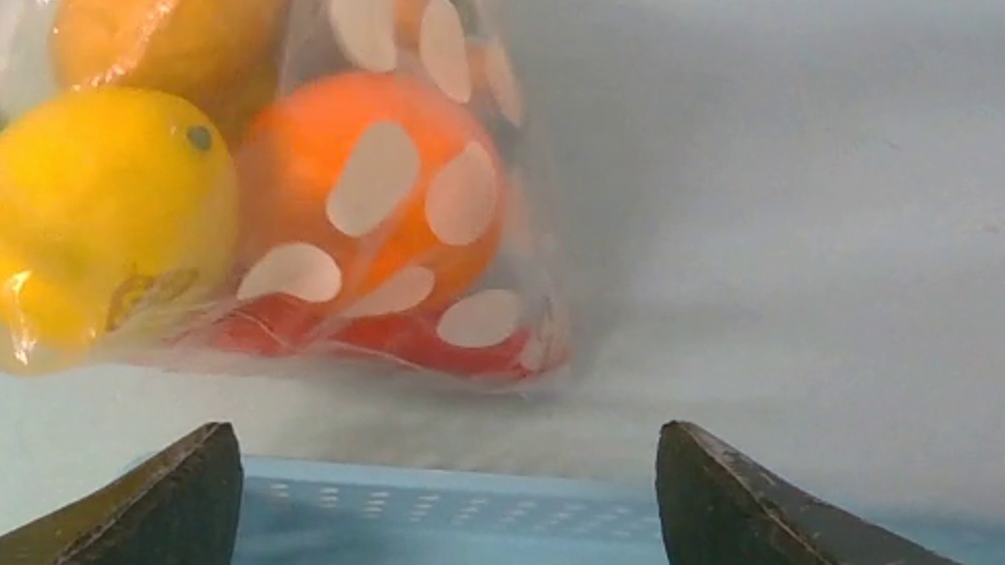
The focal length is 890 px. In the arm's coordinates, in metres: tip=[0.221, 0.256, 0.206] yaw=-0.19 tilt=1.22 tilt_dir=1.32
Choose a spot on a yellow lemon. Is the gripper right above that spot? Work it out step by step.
Yellow lemon: at (98, 220)
Going straight down, the gripper lands at: (368, 549)
Gap right in the picture ≈ -0.069 m
Gap up in the picture ≈ 0.052 m
Picture right, in the arm's axes = (cos(yaw), sin(yaw)) = (cos(-0.19), sin(-0.19)) = (0.982, -0.189)
Picture up, in the arm's axes = (-sin(yaw), cos(yaw)) = (0.189, 0.982)
Move = gap right * picture right + gap up * picture up = -0.069 * (0.982, -0.189) + 0.052 * (0.189, 0.982) = (-0.058, 0.064) m
New position = tip + move = (0.221, 0.256) + (-0.058, 0.064) = (0.163, 0.320) m
Distance to move = sqrt((-0.058)^2 + 0.064^2) = 0.086 m
Lined up (within 0.02 m)? 0.086 >= 0.02, so no
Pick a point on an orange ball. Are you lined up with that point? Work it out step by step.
Orange ball: at (367, 158)
Going straight down, the gripper lands at: (368, 549)
Gap right in the picture ≈ -0.012 m
Gap up in the picture ≈ 0.080 m
Picture right, in the arm's axes = (cos(yaw), sin(yaw)) = (cos(-0.19), sin(-0.19)) = (0.982, -0.189)
Picture up, in the arm's axes = (-sin(yaw), cos(yaw)) = (0.189, 0.982)
Move = gap right * picture right + gap up * picture up = -0.012 * (0.982, -0.189) + 0.080 * (0.189, 0.982) = (0.003, 0.081) m
New position = tip + move = (0.221, 0.256) + (0.003, 0.081) = (0.224, 0.337) m
Distance to move = sqrt(0.003^2 + 0.081^2) = 0.081 m
Lined up (within 0.02 m)? 0.081 >= 0.02, so no
